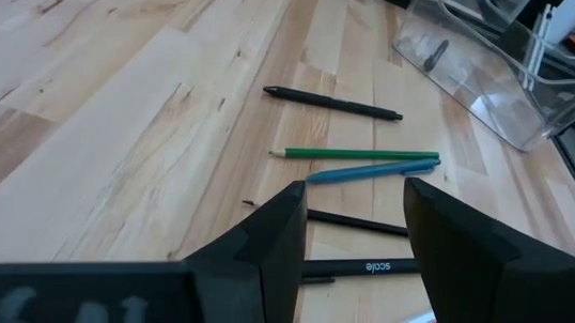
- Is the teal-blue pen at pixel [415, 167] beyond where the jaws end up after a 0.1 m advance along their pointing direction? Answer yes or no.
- Yes.
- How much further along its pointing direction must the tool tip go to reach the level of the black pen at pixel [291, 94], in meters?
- Approx. 0.218 m.
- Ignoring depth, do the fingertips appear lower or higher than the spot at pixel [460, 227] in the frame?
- In the frame, the fingertips appear higher than the spot at pixel [460, 227].
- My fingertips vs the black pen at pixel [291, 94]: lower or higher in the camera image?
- The fingertips are lower in the camera image.
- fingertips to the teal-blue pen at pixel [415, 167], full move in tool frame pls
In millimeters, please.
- You'd move 75 mm right, 82 mm down and 193 mm forward.
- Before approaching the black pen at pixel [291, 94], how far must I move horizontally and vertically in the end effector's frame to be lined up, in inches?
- To center the black pen at pixel [291, 94] on the tool axis, the gripper moves 1.6 in left and 0.8 in down.
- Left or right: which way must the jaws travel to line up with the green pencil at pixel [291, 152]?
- Left for the green pencil at pixel [291, 152].
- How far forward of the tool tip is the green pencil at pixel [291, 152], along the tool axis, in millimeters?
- 155 mm ahead.
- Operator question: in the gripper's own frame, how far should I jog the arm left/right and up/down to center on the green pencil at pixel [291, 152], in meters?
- The alignment correction needed for the green pencil at pixel [291, 152] in the gripper's own frame is 0.035 m left and 0.051 m down.
